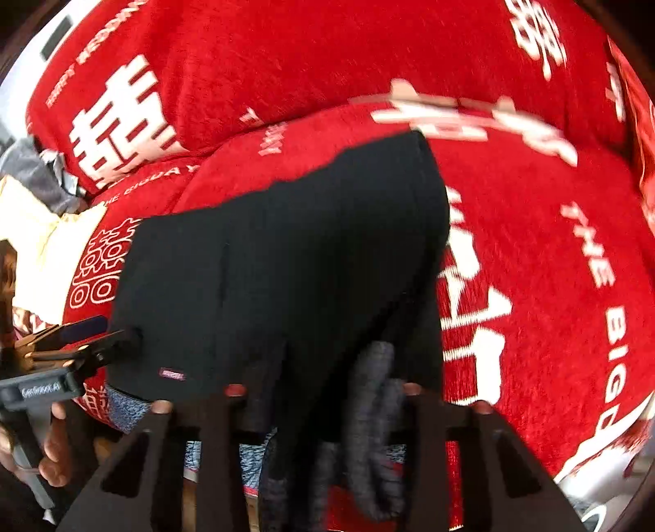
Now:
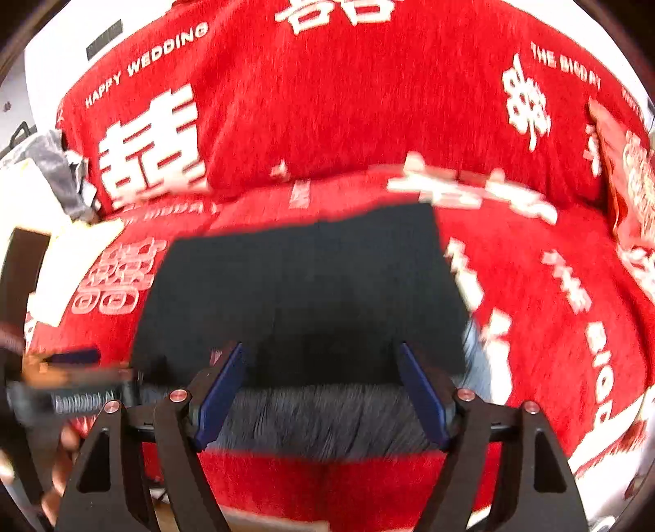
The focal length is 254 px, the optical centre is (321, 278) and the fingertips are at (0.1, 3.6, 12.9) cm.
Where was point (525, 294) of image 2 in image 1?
[537, 258]
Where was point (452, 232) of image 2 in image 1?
[449, 174]
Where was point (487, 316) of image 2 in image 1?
[486, 294]
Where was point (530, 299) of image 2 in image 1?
[543, 268]
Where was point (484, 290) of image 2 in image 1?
[486, 256]
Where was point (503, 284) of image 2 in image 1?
[509, 246]
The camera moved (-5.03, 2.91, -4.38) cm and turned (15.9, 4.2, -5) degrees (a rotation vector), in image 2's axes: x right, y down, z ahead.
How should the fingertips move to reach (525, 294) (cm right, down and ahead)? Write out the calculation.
Match in image 1: (537, 258)
Lens distortion: too large to triangulate
Depth ≈ 20.6 cm
Right of the camera ≈ 22.0 cm
Down from the camera ≈ 1.7 cm
Offset = (right, down, depth) − fingertips = (22.0, 1.7, 20.6) − (0.1, 3.6, 12.9) = (21.9, -1.9, 7.7) cm
Between the fingers? no
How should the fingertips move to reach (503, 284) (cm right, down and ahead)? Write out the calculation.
Match in image 1: (509, 246)
Lens distortion: too large to triangulate
Depth ≈ 22.0 cm
Right of the camera ≈ 19.5 cm
Down from the camera ≈ 0.6 cm
Offset = (right, down, depth) − fingertips = (19.5, 0.6, 22.0) − (0.1, 3.6, 12.9) = (19.4, -3.0, 9.1) cm
Between the fingers? no
